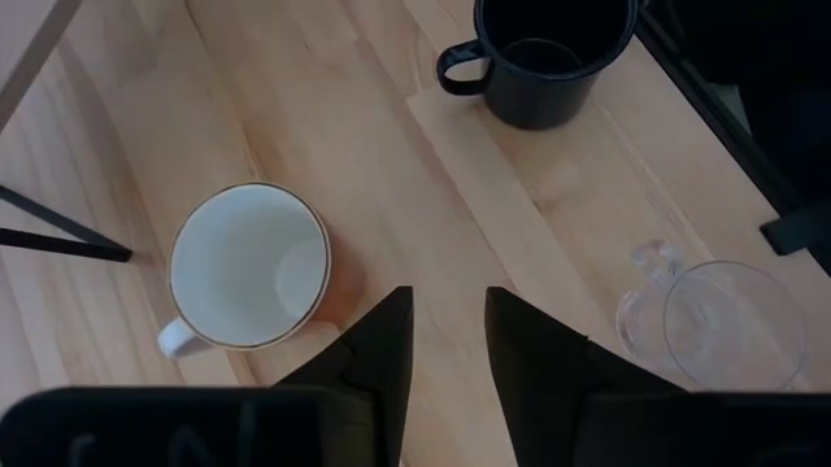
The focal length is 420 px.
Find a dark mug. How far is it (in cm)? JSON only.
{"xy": [549, 40], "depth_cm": 35.6}
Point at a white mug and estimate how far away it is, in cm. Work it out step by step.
Position in the image: (249, 266)
Opposite edges: (238, 349), (261, 183)
Span in the image = √((261 - 238)² + (349 - 183)²) = 168 px
Actual span ≈ 9.1 cm
Depth = focal length × actual span / span in the image = 420 × 9.1 / 168 = 22.8 cm
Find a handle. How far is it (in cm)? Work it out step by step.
Position in the image: (179, 343)
Opposite edges: (164, 328), (192, 353)
Span in the image = √((192 - 164)² + (353 - 328)²) = 38 px
Actual span ≈ 2.3 cm
Depth = focal length × actual span / span in the image = 420 × 2.3 / 38 = 25.4 cm
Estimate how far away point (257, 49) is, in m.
0.395
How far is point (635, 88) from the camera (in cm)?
34.3
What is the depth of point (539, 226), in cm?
33.0
